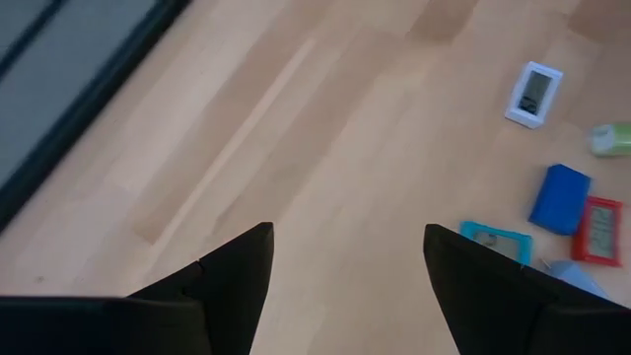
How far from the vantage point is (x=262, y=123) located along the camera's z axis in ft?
1.150

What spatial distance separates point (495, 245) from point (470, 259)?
266 millimetres

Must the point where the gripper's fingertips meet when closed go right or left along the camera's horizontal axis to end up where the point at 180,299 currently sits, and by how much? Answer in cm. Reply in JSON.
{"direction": "left", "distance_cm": 3.5}

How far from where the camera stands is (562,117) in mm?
336

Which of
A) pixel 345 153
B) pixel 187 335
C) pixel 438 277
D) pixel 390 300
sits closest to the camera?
pixel 187 335

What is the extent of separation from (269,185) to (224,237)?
0.230ft

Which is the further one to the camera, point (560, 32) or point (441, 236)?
point (560, 32)

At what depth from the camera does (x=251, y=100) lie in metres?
0.357

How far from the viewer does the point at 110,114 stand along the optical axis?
0.360 m

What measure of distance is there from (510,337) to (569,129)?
361 millimetres

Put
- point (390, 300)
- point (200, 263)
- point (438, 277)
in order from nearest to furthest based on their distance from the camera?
point (200, 263), point (438, 277), point (390, 300)

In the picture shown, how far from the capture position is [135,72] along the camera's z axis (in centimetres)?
36.9

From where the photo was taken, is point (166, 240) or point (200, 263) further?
point (166, 240)

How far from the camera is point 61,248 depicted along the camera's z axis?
33.3 cm

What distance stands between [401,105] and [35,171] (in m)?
0.403

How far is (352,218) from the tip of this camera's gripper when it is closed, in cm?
21.9

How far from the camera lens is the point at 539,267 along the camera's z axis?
1.012ft

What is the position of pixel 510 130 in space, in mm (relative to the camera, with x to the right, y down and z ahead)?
(203, -53, 336)

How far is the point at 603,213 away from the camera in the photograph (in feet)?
0.996

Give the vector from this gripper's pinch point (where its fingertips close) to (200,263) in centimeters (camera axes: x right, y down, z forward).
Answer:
(-3.7, 0.0, -3.6)

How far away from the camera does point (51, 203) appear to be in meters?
0.343

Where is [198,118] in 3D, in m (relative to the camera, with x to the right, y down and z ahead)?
(-0.133, -0.069, 0.355)

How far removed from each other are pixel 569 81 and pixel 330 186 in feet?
0.932

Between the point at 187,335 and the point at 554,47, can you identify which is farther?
the point at 554,47

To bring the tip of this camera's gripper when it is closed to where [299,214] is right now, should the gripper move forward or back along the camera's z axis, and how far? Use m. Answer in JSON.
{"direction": "forward", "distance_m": 0.220}

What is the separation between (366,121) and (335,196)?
0.088 metres

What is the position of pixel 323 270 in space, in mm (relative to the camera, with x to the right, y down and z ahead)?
(5, 89, 317)
